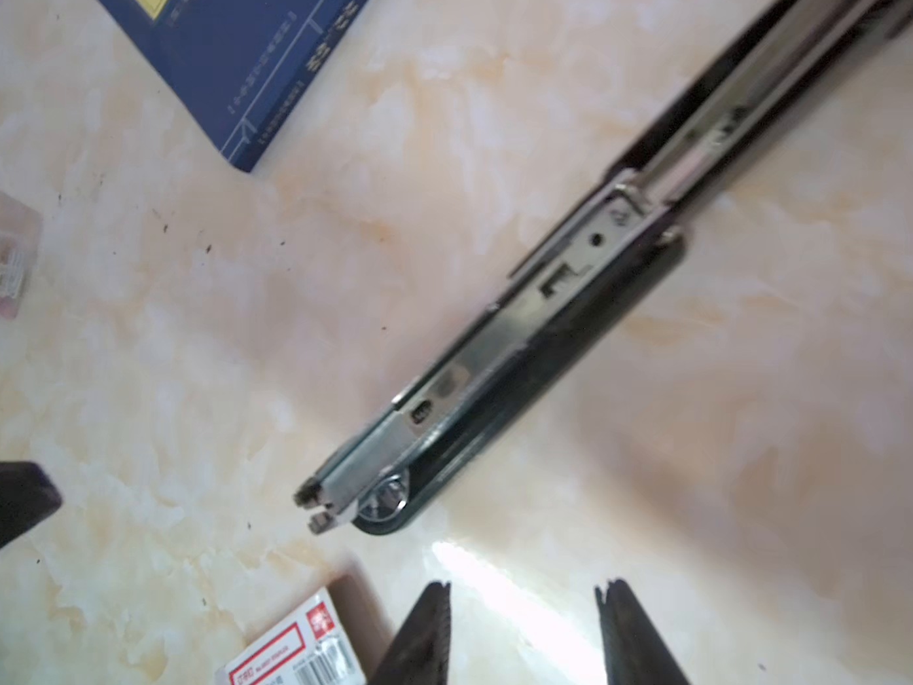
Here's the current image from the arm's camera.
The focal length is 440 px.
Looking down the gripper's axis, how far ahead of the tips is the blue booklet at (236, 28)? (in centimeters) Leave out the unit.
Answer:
17.7
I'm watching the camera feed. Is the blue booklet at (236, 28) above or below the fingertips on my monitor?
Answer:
above
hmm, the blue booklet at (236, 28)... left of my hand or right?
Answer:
left
